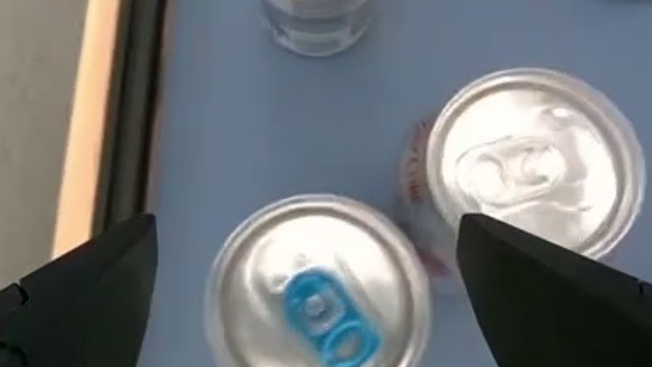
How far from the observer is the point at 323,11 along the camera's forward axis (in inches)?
10.45

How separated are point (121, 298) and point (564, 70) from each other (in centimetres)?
29.4

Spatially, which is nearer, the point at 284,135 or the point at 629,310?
the point at 629,310

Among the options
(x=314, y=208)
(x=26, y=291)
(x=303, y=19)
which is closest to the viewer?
(x=26, y=291)

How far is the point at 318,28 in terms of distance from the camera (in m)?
0.282

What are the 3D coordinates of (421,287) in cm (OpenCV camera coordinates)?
(2.5, 2.8, 15.6)

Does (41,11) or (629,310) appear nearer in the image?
(629,310)

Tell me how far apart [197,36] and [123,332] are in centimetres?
26.1

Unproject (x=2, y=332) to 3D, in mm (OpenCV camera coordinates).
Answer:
(-36, 17, 59)

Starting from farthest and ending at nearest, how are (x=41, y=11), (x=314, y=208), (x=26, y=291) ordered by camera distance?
(x=41, y=11) > (x=314, y=208) > (x=26, y=291)

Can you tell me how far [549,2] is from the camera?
0.324m

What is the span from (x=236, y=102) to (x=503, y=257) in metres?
0.235

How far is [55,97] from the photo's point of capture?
112.0cm

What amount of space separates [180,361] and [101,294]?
213mm

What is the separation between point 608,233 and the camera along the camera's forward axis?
0.173 metres

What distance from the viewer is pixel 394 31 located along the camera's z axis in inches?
12.64

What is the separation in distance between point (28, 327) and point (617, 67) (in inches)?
13.00

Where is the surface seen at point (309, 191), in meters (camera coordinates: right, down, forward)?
(-0.010, 0.004, 0.296)

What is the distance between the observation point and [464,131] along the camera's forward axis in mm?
183

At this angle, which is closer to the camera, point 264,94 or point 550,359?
point 550,359

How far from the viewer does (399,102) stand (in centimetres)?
31.0

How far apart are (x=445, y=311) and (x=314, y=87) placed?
13.6cm

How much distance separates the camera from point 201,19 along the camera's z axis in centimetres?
32.1
